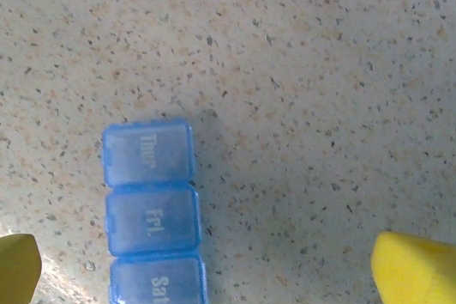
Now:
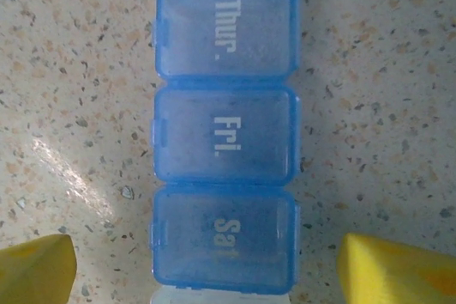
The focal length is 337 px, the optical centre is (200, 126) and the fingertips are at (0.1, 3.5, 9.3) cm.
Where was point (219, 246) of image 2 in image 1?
[156, 296]
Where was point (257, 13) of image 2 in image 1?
[166, 142]
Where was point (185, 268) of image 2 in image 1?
out of view
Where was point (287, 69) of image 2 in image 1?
[188, 175]
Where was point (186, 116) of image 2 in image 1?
[127, 211]
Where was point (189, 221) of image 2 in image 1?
[135, 281]
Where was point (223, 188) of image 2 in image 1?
[155, 256]
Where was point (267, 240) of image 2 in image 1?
[187, 287]
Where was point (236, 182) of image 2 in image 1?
[163, 251]
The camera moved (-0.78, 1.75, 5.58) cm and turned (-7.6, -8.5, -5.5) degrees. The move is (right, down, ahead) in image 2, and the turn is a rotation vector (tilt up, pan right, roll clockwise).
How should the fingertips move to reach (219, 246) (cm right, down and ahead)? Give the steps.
In image 1: (156, 296)
Lens distortion: small
With the camera's turn undone = (156, 296) rotated by (7.6, 8.5, 5.5) degrees = (194, 239)
Shift in x = 194 - 219 = -25 px
Pixels from centre = 194 - 200 = -6 px
Depth = (focal length × move right - pixels from centre × move ahead) / shift = (337 × (-0.78) - (-6) × 5.58) / (-25) = (-262.86 - (-33.48)) / (-25) = -229.38 / (-25) = 9.2 cm
Right of the camera = (x - centre x) × depth / focal length = (219 - 200) × 9.2 / 337 = 0.5 cm
Down from the camera = (y - centre y) × depth / focal length = (246 - 126) × 9.2 / 337 = 3.3 cm
Offset = (right, down, depth) - fingertips = (0.5, 3.3, 9.2) - (0.1, 3.5, 9.3) = (0.4, -0.2, -0.1) cm
Between the fingers? yes
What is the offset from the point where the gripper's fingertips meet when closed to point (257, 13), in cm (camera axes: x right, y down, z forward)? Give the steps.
In image 1: (166, 142)
Lens distortion: small
With the camera's turn undone = (166, 142) rotated by (7.6, 8.5, 5.5) degrees = (217, 96)
Shift in y = 96 - 13 = 83 px
Pixels from centre = 96 - 126 = -30 px
Depth = (focal length × move down - pixels from centre × move ahead) / shift = (337 × 1.75 - (-30) × 5.58) / 83 = (589.75 - (-167.4)) / 83 = 757.15 / 83 = 9.1 cm
Right of the camera = (x - centre x) × depth / focal length = (257 - 200) × 9.1 / 337 = 1.5 cm
Down from the camera = (y - centre y) × depth / focal length = (13 - 126) × 9.1 / 337 = -3.1 cm
Offset = (right, down, depth) - fingertips = (1.5, -3.1, 9.1) - (0.1, 3.5, 9.3) = (1.4, -6.6, -0.2) cm
Between the fingers? no
